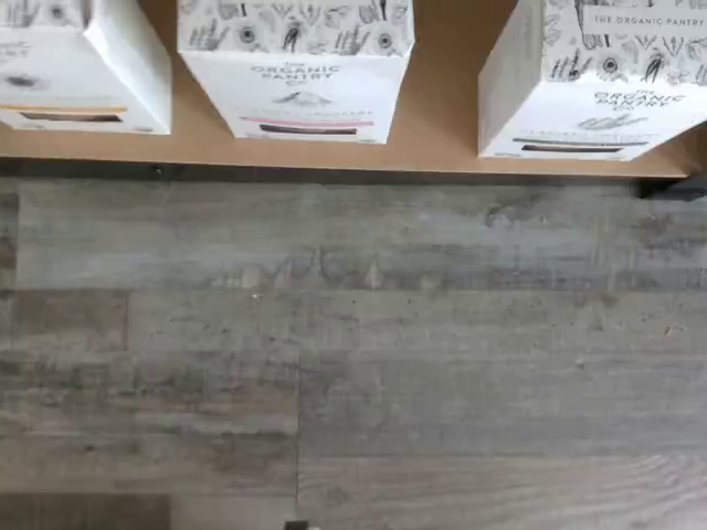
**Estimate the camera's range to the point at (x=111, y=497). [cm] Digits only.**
57.2

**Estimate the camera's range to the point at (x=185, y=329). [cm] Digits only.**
58.3

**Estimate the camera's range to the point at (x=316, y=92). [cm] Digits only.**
40.0

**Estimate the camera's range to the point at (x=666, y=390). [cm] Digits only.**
59.4

